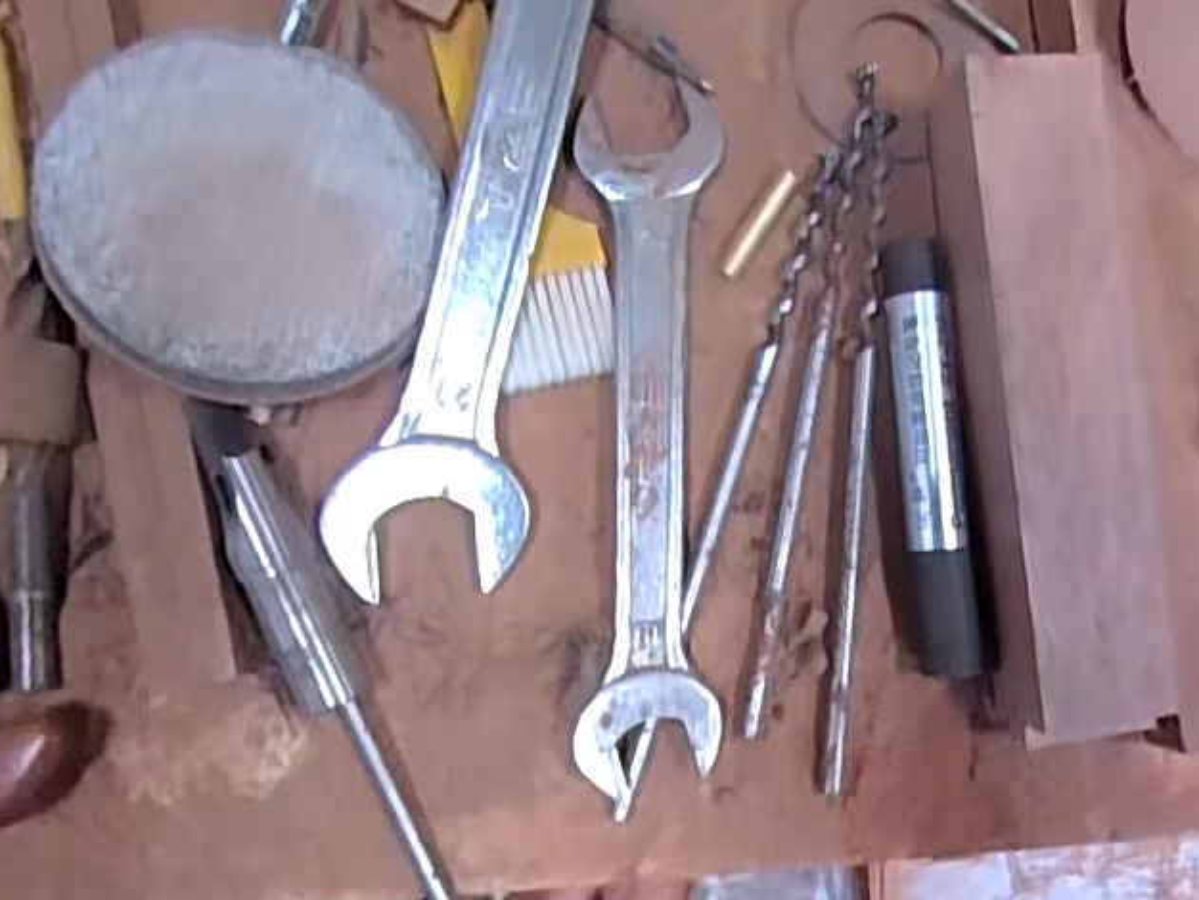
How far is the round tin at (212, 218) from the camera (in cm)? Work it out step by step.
Opposite edges: (30, 221), (444, 221)
Physical span parallel to the image plane ≈ 10.8 cm
Span in pixels = 444 − 30 = 414 px
Focal length ≈ 1090 px
Distance from the camera = focal length × physical span ÷ span in pixels = 1090 × 10.8 ÷ 414 = 28.4 cm
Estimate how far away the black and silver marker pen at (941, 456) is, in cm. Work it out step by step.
Opposite edges: (902, 238), (955, 679)
Physical span parallel to the image plane ≈ 12.7 cm
Span in pixels = √((955 − 902)² + (679 − 238)²) = 444 px
Distance from the camera = focal length × physical span ÷ span in pixels = 1090 × 12.7 ÷ 444 = 31.2 cm
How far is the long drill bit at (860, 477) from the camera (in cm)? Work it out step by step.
Opposite edges: (874, 64), (827, 797)
Physical span parallel to the image plane ≈ 21.3 cm
Span in pixels = √((874 − 827)² + (797 − 64)²) = 735 px
Distance from the camera = focal length × physical span ÷ span in pixels = 1090 × 21.3 ÷ 735 = 31.6 cm
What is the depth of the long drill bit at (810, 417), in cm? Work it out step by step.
Opposite edges: (863, 106), (744, 736)
Physical span parallel to the image plane ≈ 18.4 cm
Span in pixels = √((863 − 744)² + (736 − 106)²) = 641 px
Distance from the camera = focal length × physical span ÷ span in pixels = 1090 × 18.4 ÷ 641 = 31.3 cm
